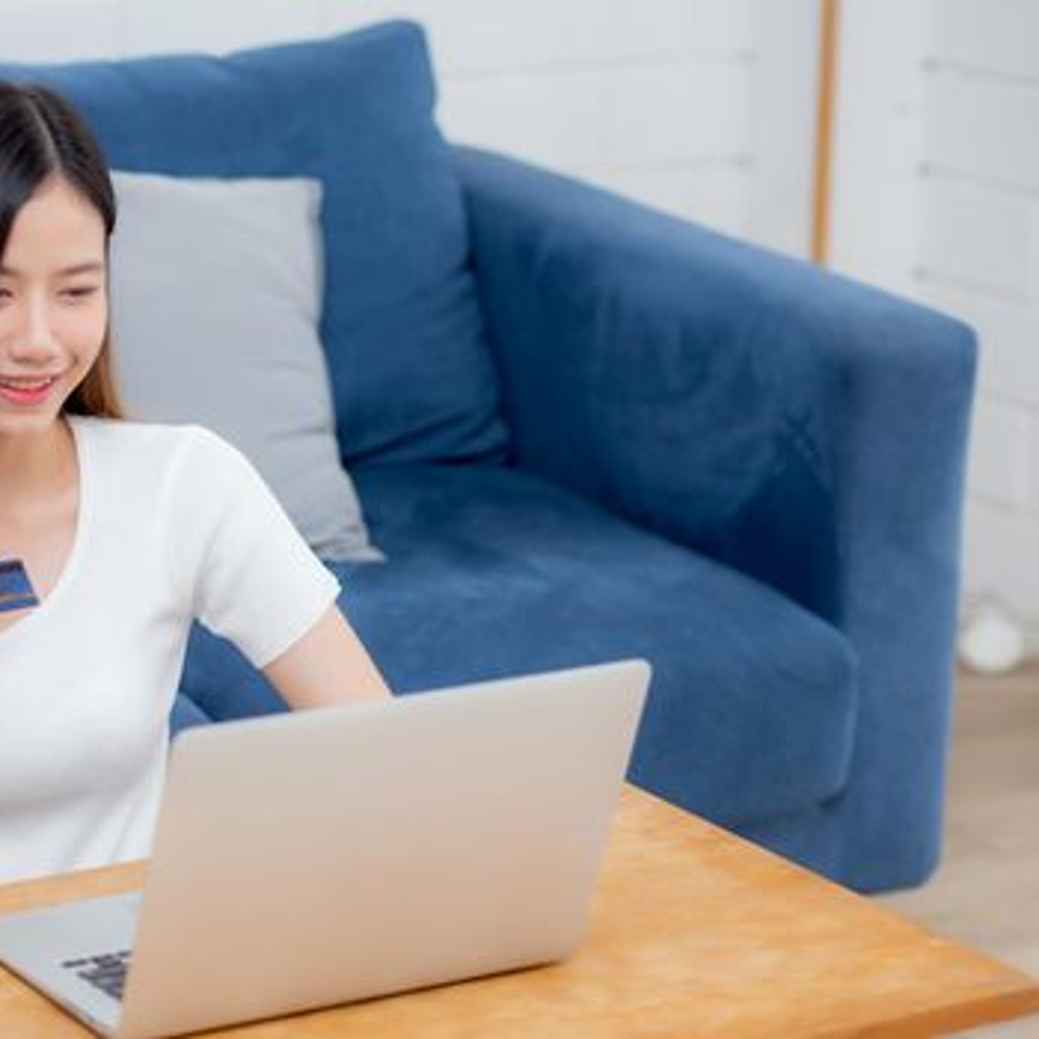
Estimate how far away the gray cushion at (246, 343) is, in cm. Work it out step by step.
Edges: (260, 179), (324, 560)
Physical size ≈ 38.8 cm
Apparent size = √((324 − 260)² + (560 − 179)²) = 386 px
Focal length ≈ 4520 px
Depth = focal length × physical size ÷ apparent size = 4520 × 38.8 ÷ 386 = 454.3 cm
